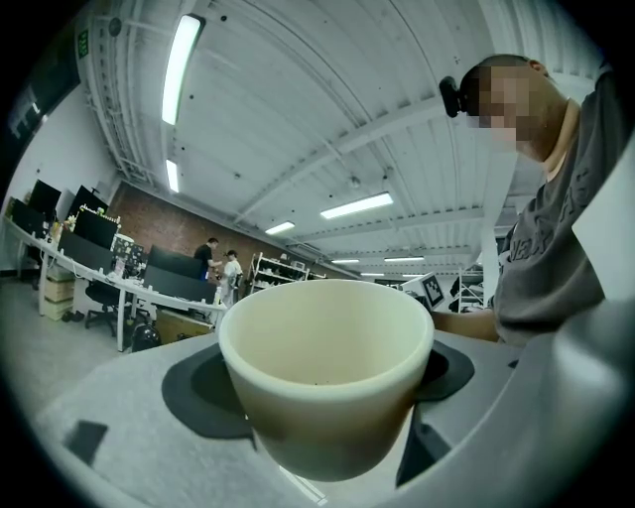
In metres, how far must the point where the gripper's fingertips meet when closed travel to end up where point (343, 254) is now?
5.386

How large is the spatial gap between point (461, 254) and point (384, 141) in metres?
4.010

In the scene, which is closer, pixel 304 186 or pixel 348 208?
pixel 348 208

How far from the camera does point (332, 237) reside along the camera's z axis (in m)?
4.123

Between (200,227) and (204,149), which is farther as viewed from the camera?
(200,227)

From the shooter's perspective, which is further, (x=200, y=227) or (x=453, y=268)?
(x=453, y=268)

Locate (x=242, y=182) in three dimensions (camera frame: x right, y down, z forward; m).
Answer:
(-1.568, -1.421, 2.586)

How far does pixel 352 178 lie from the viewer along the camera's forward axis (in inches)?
66.38

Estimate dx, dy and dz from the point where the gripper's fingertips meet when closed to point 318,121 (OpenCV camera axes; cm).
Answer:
(-4.6, -150.0, 121.1)

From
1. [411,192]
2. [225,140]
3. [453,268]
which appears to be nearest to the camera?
[225,140]

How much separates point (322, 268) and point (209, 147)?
4.958 meters

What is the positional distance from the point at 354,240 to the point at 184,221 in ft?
16.229

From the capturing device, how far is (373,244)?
4.530 meters

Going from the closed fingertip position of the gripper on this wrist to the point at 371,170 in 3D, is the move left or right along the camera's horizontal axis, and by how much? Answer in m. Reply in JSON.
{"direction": "right", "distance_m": 0.677}

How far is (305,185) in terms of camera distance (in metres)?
2.484

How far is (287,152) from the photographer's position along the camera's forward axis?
1.814m

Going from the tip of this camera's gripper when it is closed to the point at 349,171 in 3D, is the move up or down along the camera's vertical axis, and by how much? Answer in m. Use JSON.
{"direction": "up", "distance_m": 1.097}

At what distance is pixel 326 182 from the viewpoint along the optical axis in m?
2.317

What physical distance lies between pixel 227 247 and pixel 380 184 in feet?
14.212

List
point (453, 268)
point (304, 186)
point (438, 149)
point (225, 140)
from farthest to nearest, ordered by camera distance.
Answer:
1. point (453, 268)
2. point (304, 186)
3. point (225, 140)
4. point (438, 149)

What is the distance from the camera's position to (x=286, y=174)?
87.62 inches

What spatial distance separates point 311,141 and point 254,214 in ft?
9.923

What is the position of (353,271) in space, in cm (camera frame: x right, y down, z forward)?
(119.3, 65.5, 563.5)

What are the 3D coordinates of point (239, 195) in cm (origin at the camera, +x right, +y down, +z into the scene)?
(-192.0, -135.5, 310.4)

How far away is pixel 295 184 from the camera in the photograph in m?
2.489

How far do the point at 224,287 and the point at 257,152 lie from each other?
268.7cm

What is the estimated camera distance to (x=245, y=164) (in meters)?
2.102
